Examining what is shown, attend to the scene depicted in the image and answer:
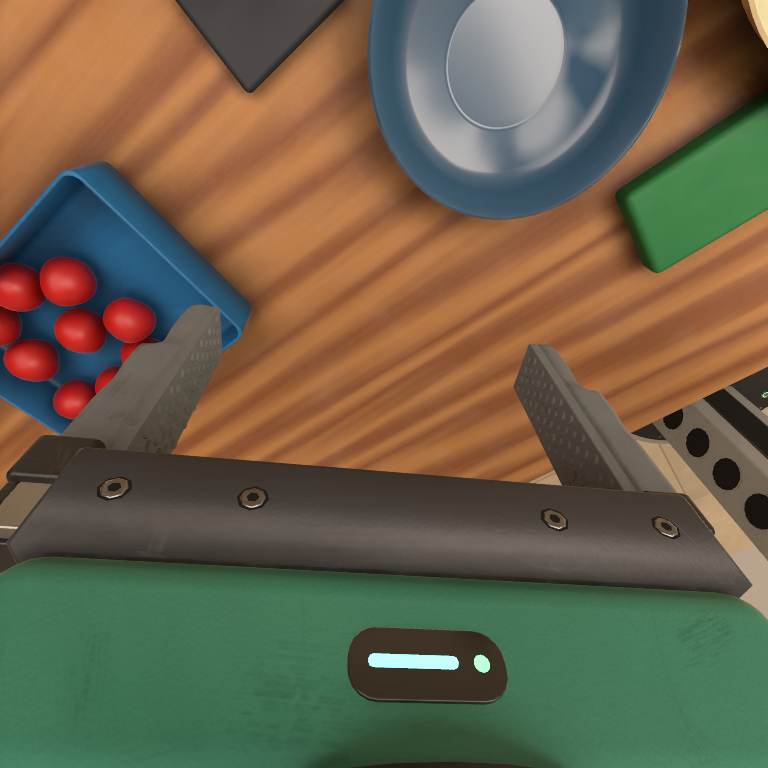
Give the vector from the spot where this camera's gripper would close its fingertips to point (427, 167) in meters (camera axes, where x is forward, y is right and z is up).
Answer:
(0.157, 0.034, 0.143)

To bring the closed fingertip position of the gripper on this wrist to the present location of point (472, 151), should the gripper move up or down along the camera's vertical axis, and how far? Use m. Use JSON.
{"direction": "up", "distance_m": 0.160}

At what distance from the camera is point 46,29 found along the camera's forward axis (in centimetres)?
29.4

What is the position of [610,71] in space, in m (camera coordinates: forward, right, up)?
(0.303, 0.154, 0.213)

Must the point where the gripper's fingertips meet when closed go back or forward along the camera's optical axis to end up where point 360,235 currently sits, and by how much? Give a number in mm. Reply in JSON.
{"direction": "forward", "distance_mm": 212}

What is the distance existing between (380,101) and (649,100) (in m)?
0.174

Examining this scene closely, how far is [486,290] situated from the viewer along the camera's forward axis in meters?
0.408

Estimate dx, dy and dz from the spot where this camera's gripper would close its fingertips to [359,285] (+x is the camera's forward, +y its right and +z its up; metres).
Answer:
(0.237, -0.019, 0.076)

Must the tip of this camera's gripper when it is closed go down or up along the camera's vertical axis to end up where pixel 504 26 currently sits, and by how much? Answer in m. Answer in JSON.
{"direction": "up", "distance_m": 0.225}

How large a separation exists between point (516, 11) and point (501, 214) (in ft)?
0.410

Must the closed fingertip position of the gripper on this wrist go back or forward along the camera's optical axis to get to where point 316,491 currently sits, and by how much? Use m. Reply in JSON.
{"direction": "back", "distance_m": 0.091}

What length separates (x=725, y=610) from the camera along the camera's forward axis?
65mm

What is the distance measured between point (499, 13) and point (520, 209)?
0.402 ft

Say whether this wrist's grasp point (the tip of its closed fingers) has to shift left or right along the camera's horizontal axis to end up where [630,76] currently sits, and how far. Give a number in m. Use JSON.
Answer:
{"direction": "right", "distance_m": 0.167}

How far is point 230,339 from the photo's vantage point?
380mm

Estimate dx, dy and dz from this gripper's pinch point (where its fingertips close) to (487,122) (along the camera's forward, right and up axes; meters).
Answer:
(0.162, 0.079, 0.179)

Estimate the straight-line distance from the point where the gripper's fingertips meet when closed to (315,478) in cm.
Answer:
9.4

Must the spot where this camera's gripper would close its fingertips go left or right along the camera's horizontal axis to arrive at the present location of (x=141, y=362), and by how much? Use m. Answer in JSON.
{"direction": "left", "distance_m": 0.061}

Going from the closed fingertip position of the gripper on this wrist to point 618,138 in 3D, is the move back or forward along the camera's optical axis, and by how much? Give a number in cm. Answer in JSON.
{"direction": "forward", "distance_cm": 14.0}

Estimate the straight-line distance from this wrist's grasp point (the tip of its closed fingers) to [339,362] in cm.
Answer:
28.5
